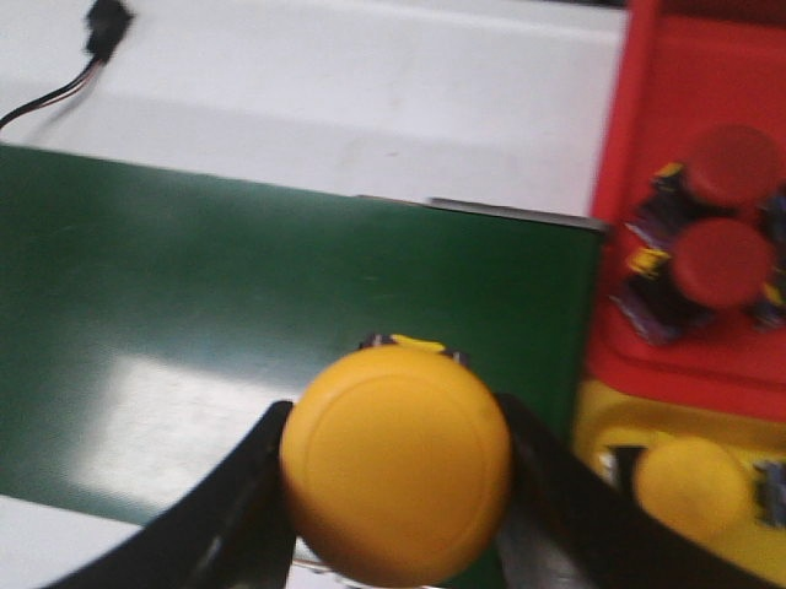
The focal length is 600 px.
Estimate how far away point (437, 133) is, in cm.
35.6
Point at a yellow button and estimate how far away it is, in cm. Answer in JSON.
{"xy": [397, 441], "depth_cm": 9.2}
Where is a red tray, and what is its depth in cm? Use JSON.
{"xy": [703, 61], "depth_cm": 35.1}
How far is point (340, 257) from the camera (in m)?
0.260
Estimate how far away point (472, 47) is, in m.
0.373
